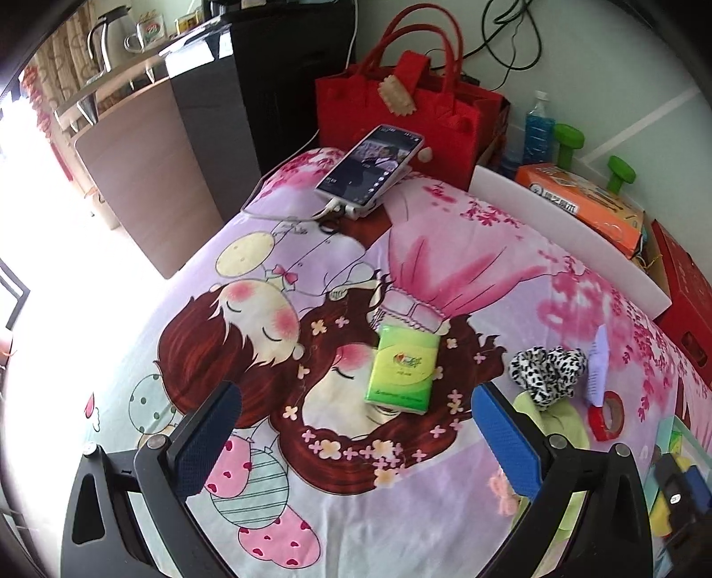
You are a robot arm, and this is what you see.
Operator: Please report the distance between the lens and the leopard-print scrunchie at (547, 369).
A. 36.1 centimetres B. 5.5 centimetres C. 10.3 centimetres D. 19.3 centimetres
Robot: D
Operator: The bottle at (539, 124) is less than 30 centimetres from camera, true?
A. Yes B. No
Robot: B
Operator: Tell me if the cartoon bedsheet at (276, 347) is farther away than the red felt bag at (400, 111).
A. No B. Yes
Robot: A
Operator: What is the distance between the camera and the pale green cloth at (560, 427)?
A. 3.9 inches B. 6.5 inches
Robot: B
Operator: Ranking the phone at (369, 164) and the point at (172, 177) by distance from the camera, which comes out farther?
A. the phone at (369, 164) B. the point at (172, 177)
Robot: B
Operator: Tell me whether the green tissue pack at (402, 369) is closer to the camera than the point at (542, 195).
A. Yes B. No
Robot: A
